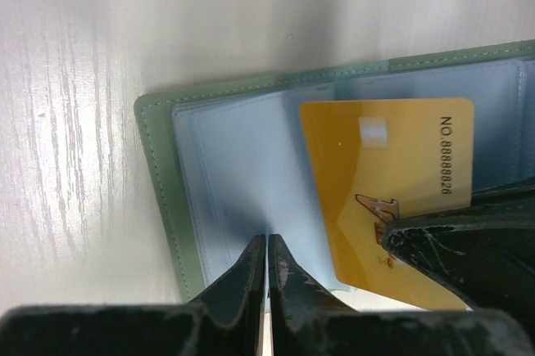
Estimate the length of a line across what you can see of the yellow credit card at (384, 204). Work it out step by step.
Real size ≈ 5.4 cm
Endpoints: (321, 207), (470, 202)
Size in the image = √((470 − 321)² + (207 − 202)²) = 149 px
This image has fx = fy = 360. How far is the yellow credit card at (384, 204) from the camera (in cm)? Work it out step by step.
Depth = focal length × real size / size in the image = 360 × 5.4 / 149 = 13.0 cm
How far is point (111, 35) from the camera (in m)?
0.118
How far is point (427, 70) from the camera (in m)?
0.134
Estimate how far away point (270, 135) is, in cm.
13.8
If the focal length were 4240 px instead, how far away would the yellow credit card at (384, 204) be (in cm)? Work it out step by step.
Depth = focal length × real size / size in the image = 4240 × 5.4 / 149 = 153.7 cm
